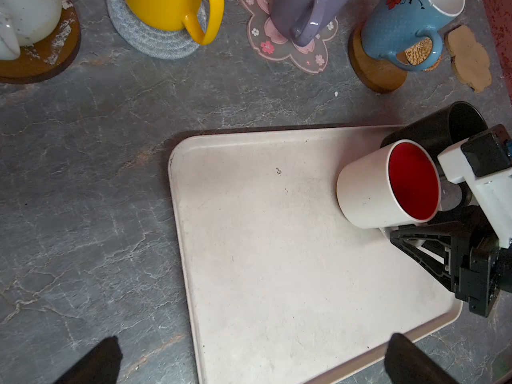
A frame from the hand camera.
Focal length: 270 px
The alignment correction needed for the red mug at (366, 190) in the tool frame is 12.9 cm right and 4.5 cm down.
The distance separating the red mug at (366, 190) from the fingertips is 25.3 cm.
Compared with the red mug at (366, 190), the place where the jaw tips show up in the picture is lower.
